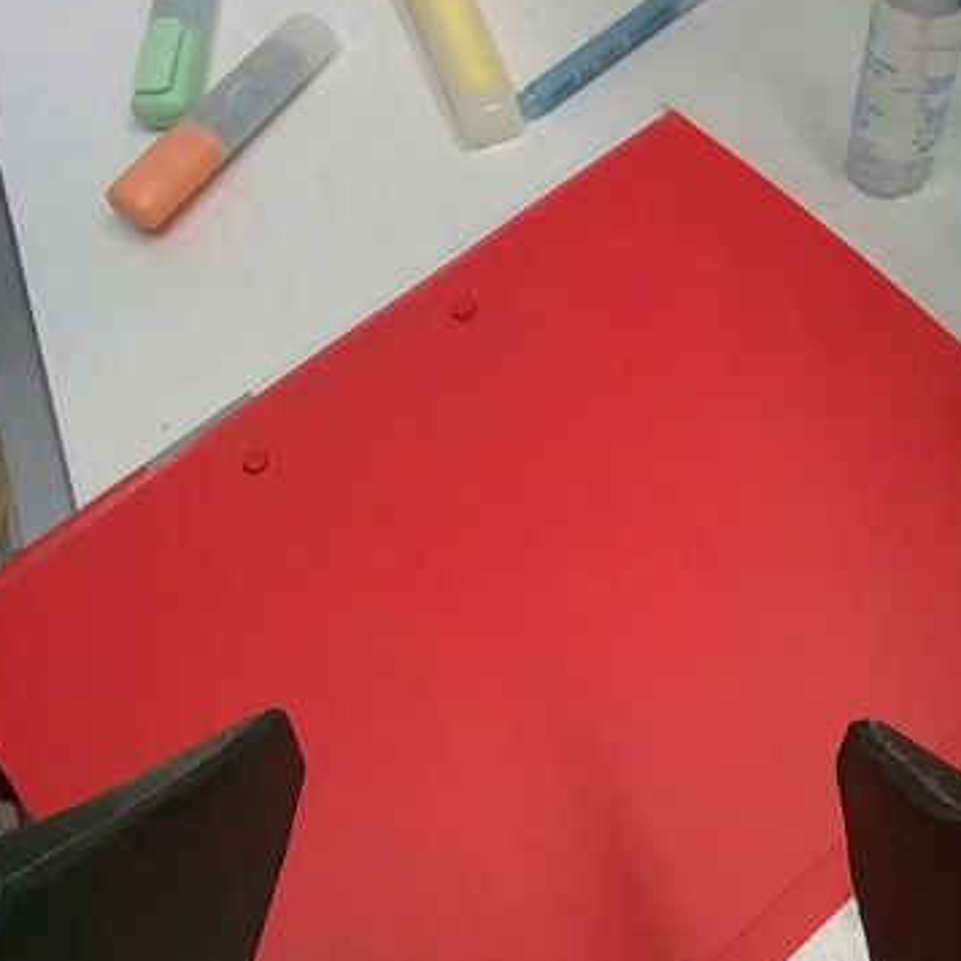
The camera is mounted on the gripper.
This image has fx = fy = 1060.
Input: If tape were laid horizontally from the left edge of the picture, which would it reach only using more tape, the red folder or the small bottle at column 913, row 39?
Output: the small bottle
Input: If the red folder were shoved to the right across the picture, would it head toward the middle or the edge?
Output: the edge
